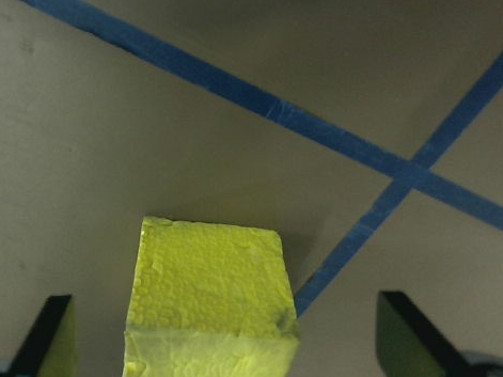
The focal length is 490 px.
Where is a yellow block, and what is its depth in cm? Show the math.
Pixel: (213, 317)
Opposite edges: (131, 299), (294, 307)
Size in pixels = sqrt((294 - 131)**2 + (307 - 299)**2) = 163 px
Physical size ~ 5.8 cm
Depth = focal length * physical size / size in pixels = 490 * 5.8 / 163 = 17.4 cm
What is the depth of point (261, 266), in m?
0.195
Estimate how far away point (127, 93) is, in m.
0.189
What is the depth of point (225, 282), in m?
0.185
